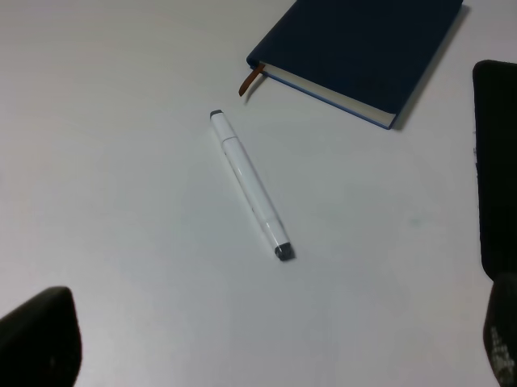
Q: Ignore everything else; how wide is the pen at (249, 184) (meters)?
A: 0.017
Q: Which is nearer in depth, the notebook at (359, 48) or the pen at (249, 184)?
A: pen
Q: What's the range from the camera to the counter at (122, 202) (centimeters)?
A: 40.7
